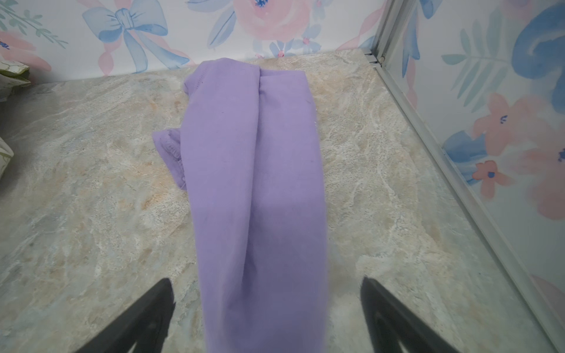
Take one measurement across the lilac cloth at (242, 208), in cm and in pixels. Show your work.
Real size ≈ 13.5 cm
Edges: (191, 214), (324, 199)
Apparent size = √((324 − 191)² + (214 − 199)²) = 134 px
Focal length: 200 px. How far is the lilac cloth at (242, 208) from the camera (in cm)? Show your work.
Depth = focal length × real size ÷ apparent size = 200 × 13.5 ÷ 134 = 20.1 cm
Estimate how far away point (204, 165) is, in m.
0.22
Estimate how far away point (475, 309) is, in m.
0.18
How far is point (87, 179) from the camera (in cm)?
27.9
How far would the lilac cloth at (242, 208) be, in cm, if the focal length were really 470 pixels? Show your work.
Depth = focal length × real size ÷ apparent size = 470 × 13.5 ÷ 134 = 47.4 cm
